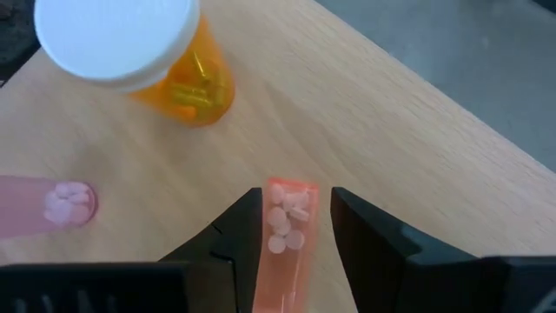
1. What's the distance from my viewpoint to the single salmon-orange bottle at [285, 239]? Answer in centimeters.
11.9 centimetres
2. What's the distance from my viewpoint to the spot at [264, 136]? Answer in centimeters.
13.7 centimetres
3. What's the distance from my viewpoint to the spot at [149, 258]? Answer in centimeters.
13.3 centimetres
